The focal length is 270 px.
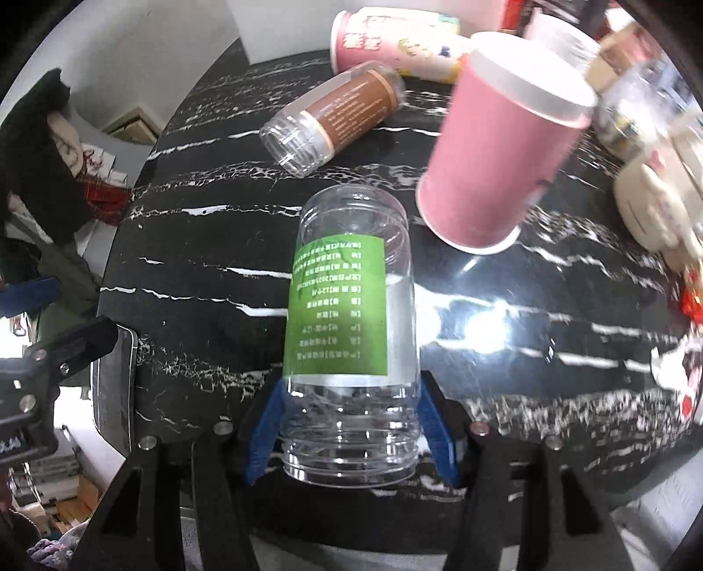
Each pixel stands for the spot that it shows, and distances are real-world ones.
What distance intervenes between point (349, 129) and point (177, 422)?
28.4 centimetres

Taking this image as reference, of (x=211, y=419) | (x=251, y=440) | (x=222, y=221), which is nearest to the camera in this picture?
(x=251, y=440)

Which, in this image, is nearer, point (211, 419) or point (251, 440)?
point (251, 440)

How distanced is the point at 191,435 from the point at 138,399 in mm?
78

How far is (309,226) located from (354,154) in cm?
14.1

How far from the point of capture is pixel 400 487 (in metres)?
0.16

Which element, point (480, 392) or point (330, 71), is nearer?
point (480, 392)

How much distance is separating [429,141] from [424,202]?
79 mm

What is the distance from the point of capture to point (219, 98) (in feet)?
0.86

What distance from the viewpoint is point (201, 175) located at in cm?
23.1

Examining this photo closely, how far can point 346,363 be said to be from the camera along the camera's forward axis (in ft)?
0.29

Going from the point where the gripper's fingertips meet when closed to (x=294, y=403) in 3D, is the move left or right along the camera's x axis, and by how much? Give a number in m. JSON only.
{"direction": "left", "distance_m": 0.021}

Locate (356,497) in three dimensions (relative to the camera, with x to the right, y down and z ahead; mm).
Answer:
(5, 143, 162)

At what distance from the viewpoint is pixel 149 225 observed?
0.23 m

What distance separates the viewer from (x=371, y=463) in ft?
0.27

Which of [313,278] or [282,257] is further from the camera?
[282,257]

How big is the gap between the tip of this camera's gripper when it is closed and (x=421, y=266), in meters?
0.10

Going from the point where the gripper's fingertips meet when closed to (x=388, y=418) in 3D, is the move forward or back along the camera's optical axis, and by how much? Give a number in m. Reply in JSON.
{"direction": "back", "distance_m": 0.043}

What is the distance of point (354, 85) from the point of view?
159 mm

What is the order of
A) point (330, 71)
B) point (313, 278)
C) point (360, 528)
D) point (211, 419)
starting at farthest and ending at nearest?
point (330, 71) > point (211, 419) > point (360, 528) > point (313, 278)

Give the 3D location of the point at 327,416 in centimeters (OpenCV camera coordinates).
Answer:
(-0.7, 3.8, 8.6)

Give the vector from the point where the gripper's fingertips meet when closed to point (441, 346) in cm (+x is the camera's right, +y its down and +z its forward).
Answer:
(6.1, -0.7, 4.6)

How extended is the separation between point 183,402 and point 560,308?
323 millimetres

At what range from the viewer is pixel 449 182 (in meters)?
0.14

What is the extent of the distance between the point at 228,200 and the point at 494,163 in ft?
0.71

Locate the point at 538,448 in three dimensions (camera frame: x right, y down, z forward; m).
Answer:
(0.061, 0.047, 0.062)

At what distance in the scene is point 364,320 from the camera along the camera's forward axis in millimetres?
91
